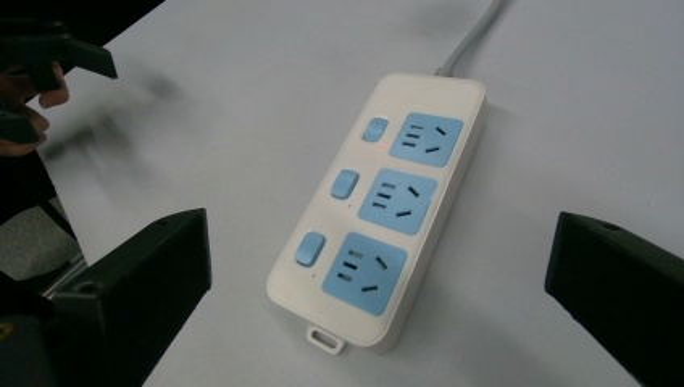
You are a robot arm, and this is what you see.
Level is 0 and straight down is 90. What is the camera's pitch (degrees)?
Roughly 54°
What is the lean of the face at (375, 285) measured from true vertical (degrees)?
Roughly 89°
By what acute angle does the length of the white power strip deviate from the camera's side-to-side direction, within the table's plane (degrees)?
Roughly 62°
